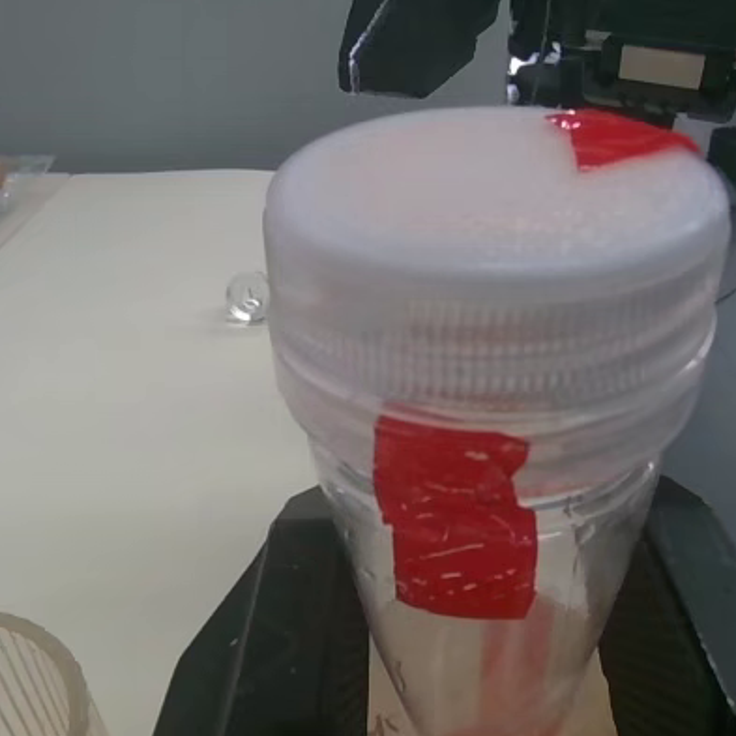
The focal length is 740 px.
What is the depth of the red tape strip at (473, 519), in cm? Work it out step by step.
Physical span ≈ 1.2 cm
Opposite edges: (382, 515), (533, 523)
Span in the image = sqrt((533 - 382)^2 + (523 - 515)^2) = 151 px
Distance from the camera = focal length * physical span / span in the image = 740 * 1.2 / 151 = 5.9 cm
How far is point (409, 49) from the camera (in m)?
0.133
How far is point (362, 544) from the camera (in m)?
0.065
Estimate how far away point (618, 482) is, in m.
0.061
